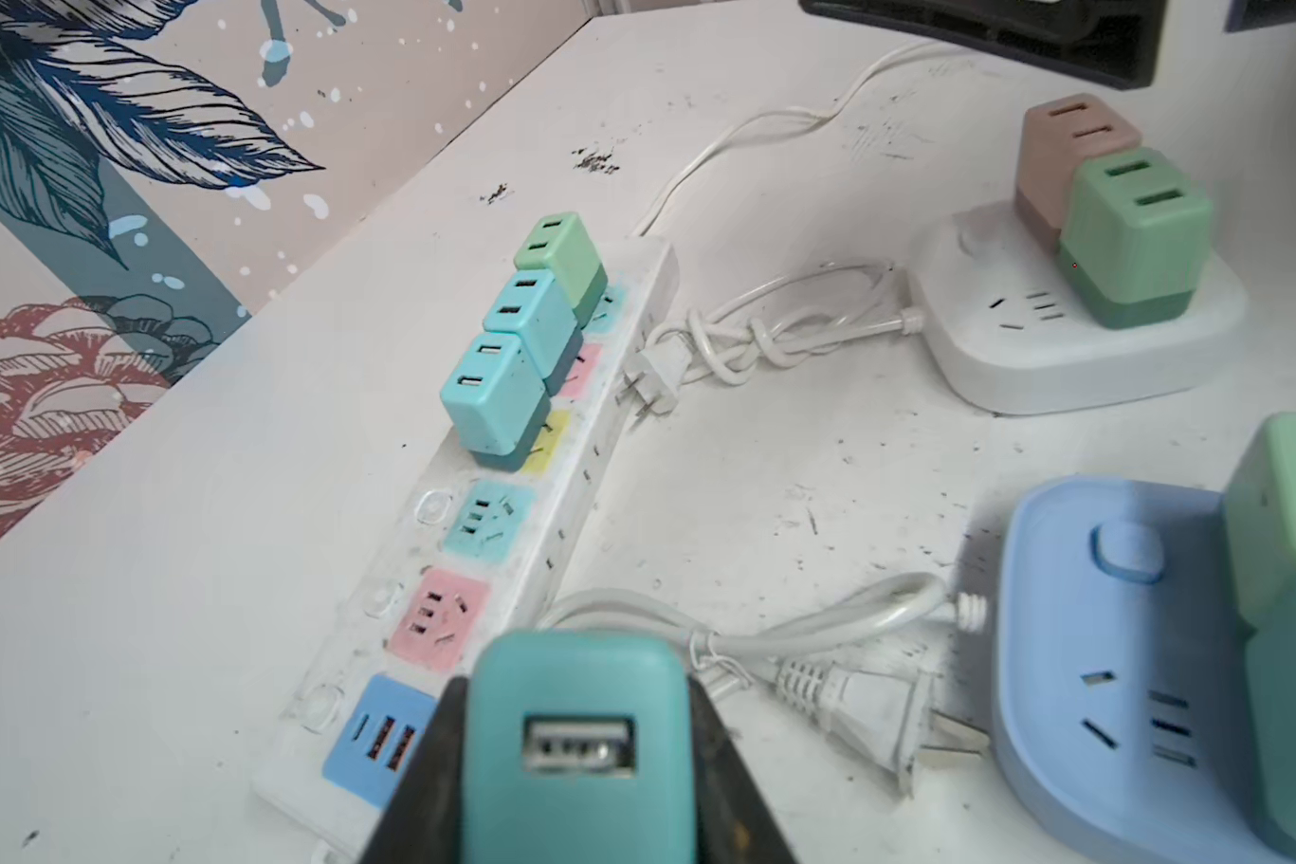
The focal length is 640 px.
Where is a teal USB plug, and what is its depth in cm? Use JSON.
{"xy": [579, 775], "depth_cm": 6.9}
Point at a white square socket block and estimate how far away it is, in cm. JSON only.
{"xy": [1028, 357], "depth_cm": 24.1}
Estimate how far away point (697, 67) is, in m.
0.591
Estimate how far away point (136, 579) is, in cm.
38.1
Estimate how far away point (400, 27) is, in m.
0.666
